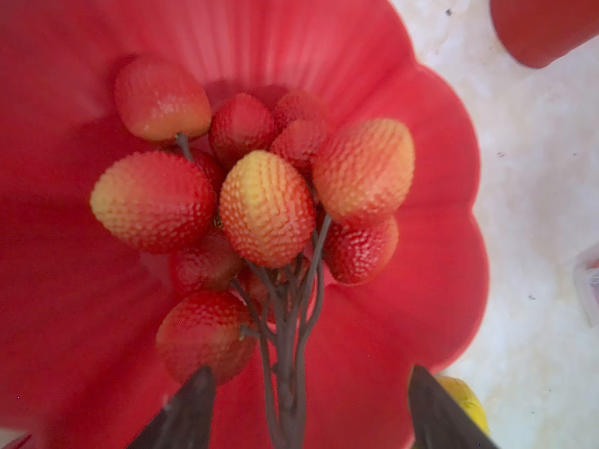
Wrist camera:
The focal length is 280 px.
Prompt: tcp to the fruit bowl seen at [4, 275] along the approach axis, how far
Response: Approximately 2.7cm.

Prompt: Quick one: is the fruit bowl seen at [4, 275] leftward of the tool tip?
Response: yep

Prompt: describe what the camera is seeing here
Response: A bunch of bumpy red and yellow fruit on brown stems lies in a red scalloped bowl on a pale surface, with two dark gripper fingers at the bottom edge.

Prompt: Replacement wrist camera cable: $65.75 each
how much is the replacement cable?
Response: $65.75 each

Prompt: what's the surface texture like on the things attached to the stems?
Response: They're covered in small raised bumps, like a strawberry or lychee skin.

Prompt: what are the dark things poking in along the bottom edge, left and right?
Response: Probably the gripper's fingers

